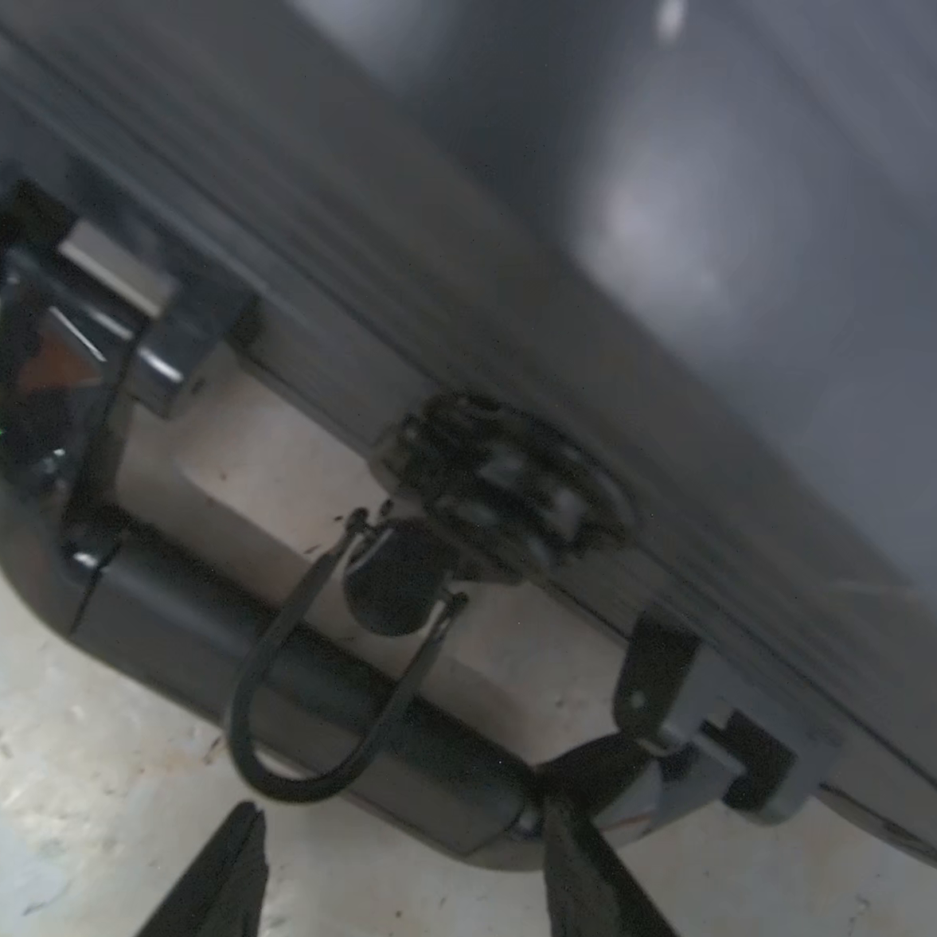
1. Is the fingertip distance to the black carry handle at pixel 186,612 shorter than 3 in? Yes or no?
Yes.
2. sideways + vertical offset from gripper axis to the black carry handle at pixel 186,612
Left 1.5 in, up 1.2 in.
